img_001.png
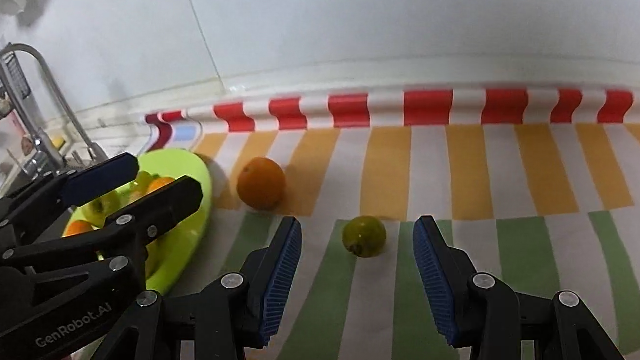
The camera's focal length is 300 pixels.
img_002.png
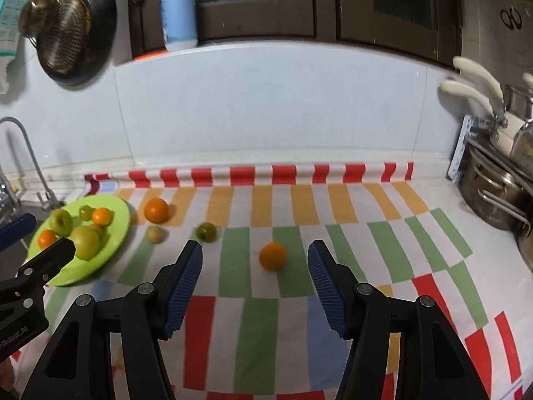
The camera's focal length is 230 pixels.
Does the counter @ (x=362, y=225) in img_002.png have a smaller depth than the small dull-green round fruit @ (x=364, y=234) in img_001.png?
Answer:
No
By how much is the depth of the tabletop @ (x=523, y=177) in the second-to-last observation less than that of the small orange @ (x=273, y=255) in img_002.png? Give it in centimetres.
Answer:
3.5 centimeters
